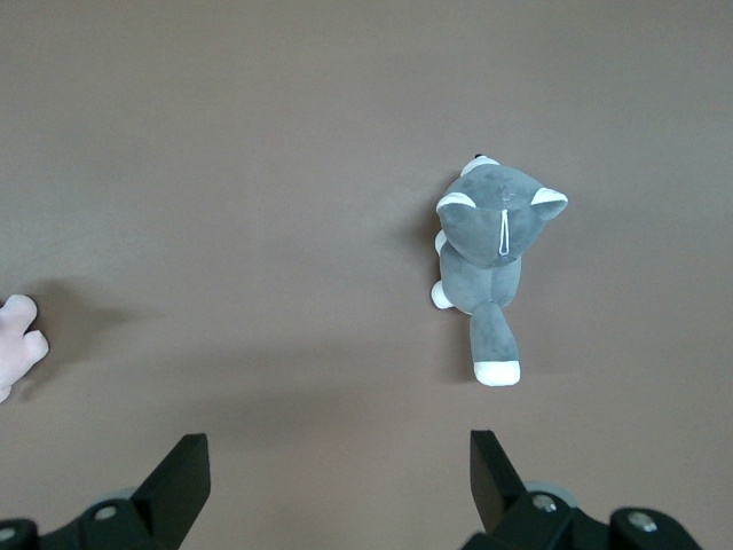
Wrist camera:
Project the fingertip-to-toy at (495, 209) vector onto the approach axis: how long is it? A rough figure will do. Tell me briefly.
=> 31 cm in the pointing direction.
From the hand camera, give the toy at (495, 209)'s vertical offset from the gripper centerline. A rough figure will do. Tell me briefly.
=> Shift 10 cm up to line up.
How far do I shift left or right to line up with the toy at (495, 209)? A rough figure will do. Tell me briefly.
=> Maybe 15 cm to the right.
